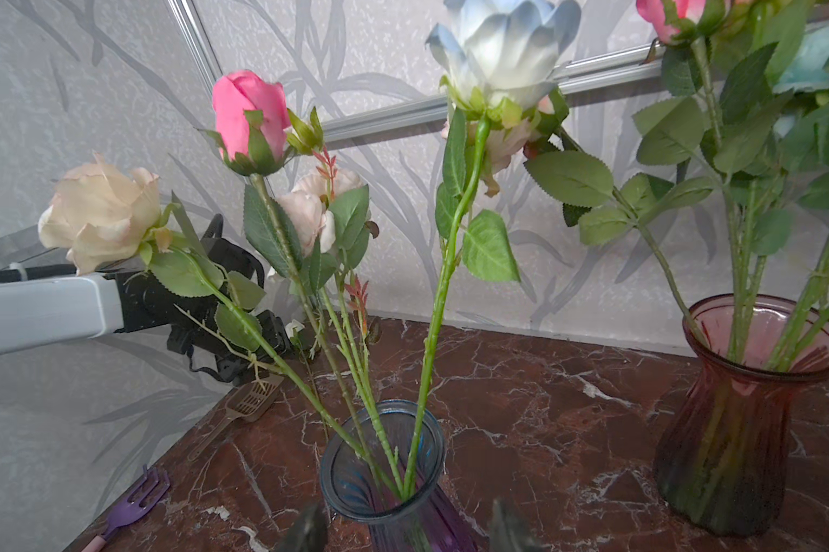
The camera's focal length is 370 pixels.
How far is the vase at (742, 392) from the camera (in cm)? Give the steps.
True size ≈ 22.1 cm
Endpoints: (683, 514), (788, 300)
Size in pixels = sqrt((788 - 683)^2 + (514 - 300)^2) = 238 px
Distance = focal length * true size / size in pixels = 370 * 22.1 / 238 = 34.4 cm
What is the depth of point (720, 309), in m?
0.327
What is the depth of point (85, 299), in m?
0.341
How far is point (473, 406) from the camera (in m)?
0.584
